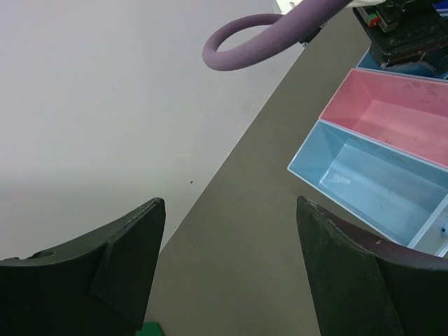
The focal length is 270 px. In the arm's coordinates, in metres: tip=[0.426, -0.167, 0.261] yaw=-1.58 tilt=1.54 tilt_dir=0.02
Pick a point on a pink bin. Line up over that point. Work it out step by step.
Pink bin: pixel (402, 112)
Spot straight below the gripper: (394, 284)
Gap right in the image: about 0.081 m
Gap up in the image: about 0.189 m
Image right, in the arm's axes = (cos(yaw), sin(yaw)) = (cos(-1.58), sin(-1.58)) = (-0.009, -1.000)
Image up, in the arm's axes = (-sin(yaw), cos(yaw)) = (1.000, -0.009)
Move = gap right * image right + gap up * image up = 0.081 * (-0.009, -1.000) + 0.189 * (1.000, -0.009) = (0.188, -0.083) m
New position = tip + move = (0.426, -0.167) + (0.188, -0.083) = (0.614, -0.250) m
Length of the move = sqrt(0.188^2 + (-0.083)^2) = 0.206 m
Already lined up (within 0.02 m)? 0.206 >= 0.02, so no
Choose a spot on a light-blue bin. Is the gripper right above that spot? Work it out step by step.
Light-blue bin: pixel (364, 183)
Spot straight below the gripper: (394, 284)
Gap right in the image: about 0.008 m, ignoring height (the point only appears left of the landing spot because of the viewpoint)
Gap up in the image: about 0.118 m
Image right, in the arm's axes = (cos(yaw), sin(yaw)) = (cos(-1.58), sin(-1.58)) = (-0.009, -1.000)
Image up, in the arm's axes = (-sin(yaw), cos(yaw)) = (1.000, -0.009)
Move = gap right * image right + gap up * image up = 0.008 * (-0.009, -1.000) + 0.118 * (1.000, -0.009) = (0.118, -0.009) m
New position = tip + move = (0.426, -0.167) + (0.118, -0.009) = (0.544, -0.176) m
Length of the move = sqrt(0.118^2 + (-0.009)^2) = 0.118 m
Lined up (within 0.02 m)? 0.118 >= 0.02, so no
